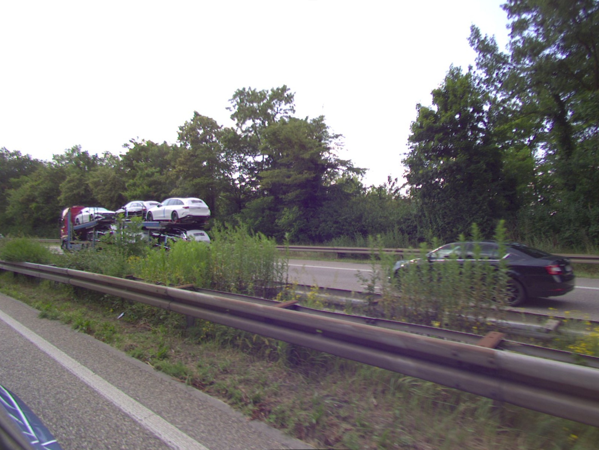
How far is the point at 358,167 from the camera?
88.8ft

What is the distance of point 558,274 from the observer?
7538mm

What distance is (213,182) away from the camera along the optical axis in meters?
32.8

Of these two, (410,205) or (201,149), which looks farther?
(201,149)

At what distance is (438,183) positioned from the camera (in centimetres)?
1983

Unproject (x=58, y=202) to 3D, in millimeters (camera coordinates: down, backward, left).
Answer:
(-3500, -60938, 38057)

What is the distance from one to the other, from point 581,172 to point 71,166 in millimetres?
68253

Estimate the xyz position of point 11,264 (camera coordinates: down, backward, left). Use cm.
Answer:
(107, -1078, 802)

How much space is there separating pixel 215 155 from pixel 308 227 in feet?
50.5

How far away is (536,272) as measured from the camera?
310 inches

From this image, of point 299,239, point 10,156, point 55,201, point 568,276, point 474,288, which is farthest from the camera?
point 10,156

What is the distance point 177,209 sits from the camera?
2139cm

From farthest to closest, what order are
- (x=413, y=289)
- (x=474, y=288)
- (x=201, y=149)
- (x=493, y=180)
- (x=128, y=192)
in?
(x=128, y=192), (x=201, y=149), (x=493, y=180), (x=413, y=289), (x=474, y=288)

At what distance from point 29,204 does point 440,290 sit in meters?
71.7

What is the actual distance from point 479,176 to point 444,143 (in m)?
2.43

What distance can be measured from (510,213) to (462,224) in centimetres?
297

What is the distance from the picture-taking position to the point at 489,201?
18.8 metres

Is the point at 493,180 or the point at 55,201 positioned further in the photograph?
the point at 55,201

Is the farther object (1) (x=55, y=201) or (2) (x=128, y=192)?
(1) (x=55, y=201)

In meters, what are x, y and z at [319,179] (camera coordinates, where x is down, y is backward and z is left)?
(-3.16, -26.38, -1.42)

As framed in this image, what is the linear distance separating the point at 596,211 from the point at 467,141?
637 cm

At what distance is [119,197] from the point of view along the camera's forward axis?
4444cm

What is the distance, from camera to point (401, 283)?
12.1 metres
